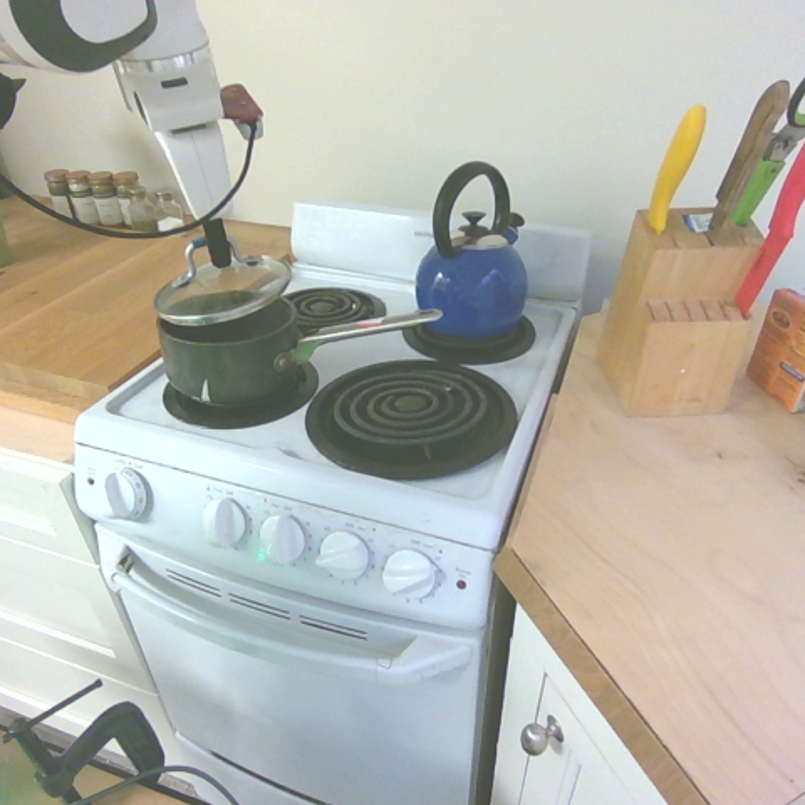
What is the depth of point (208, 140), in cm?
55.0
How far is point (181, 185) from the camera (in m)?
0.557
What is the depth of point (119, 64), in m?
0.551
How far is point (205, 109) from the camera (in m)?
0.539
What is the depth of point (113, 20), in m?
0.477
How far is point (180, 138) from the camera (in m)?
0.545
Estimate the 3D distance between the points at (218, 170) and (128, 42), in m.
0.111
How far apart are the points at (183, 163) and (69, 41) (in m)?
0.115
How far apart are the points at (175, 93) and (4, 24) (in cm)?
12.3
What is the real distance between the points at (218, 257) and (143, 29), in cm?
24.1
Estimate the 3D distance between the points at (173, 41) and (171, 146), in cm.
8.7
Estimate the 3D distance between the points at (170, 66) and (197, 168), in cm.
8.6
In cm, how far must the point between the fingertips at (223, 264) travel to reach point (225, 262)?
1.0
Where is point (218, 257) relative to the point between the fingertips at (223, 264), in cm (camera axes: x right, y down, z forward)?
-0.1, -0.4, -1.7
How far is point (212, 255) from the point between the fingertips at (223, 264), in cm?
2.3
